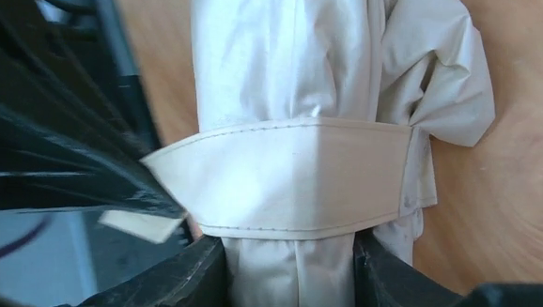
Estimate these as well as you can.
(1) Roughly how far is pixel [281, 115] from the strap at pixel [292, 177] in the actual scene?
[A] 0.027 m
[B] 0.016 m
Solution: [B]
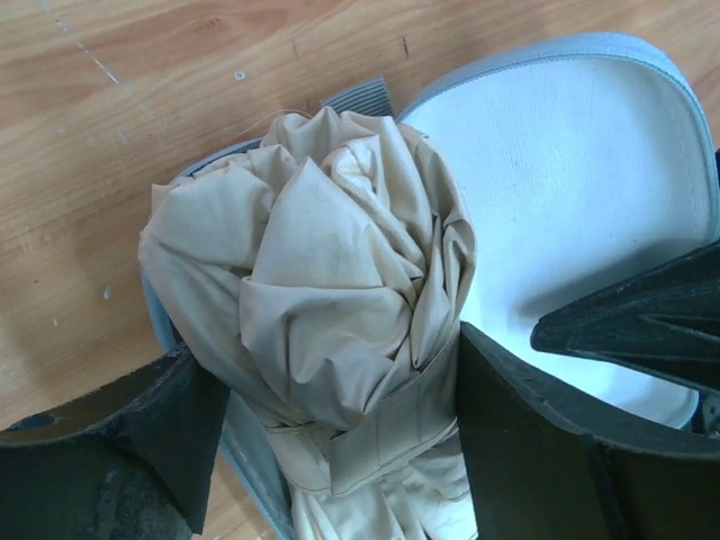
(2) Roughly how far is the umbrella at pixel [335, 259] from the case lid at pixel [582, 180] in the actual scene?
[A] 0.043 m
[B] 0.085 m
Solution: [B]
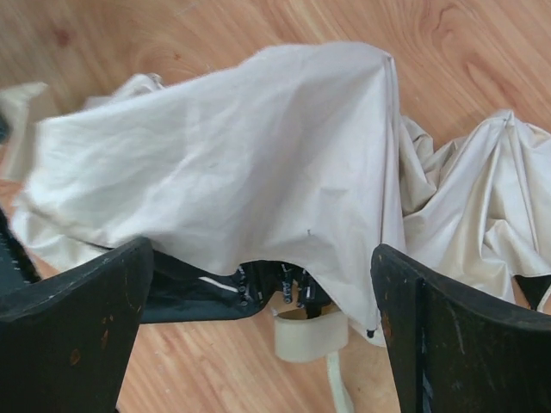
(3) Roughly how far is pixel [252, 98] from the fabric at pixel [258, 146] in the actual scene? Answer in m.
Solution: 0.019 m
